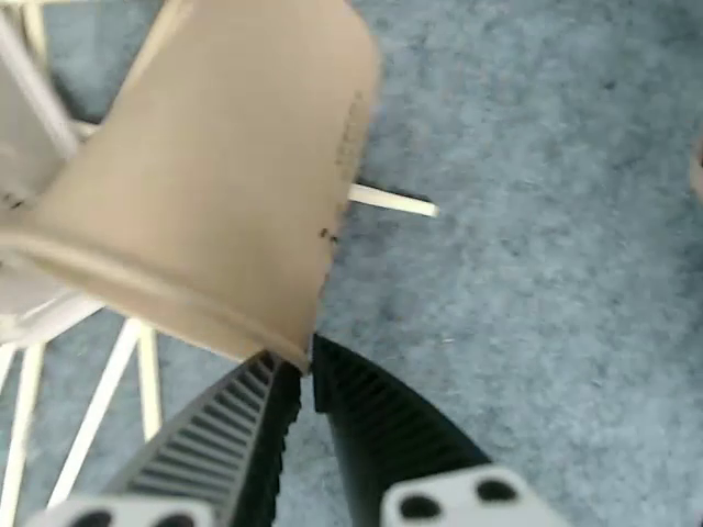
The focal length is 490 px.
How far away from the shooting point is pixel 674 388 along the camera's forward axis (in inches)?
7.03

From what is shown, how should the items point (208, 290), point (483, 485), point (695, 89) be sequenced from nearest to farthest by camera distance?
point (483, 485), point (208, 290), point (695, 89)

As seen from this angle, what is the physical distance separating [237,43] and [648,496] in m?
0.208

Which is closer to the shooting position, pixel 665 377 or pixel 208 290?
pixel 208 290

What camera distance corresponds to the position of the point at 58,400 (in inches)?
8.47

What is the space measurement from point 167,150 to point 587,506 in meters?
0.190

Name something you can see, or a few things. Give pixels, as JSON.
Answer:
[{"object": "brown paper cup", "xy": [220, 165]}]

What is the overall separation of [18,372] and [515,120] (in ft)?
0.749

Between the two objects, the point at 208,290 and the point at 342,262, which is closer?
the point at 208,290

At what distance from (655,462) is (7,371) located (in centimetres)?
26.4

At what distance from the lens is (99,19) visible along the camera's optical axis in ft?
0.634

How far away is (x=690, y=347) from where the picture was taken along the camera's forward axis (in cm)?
17.7

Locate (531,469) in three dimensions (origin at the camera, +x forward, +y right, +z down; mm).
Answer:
(187, 68, 76)

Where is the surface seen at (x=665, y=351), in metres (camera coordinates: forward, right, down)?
(0.178, 0.112, 0.030)

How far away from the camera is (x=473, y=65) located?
0.176 m

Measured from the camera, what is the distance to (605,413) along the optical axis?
0.182 m

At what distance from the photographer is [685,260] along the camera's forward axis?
175mm

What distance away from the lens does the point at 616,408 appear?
18.1 cm
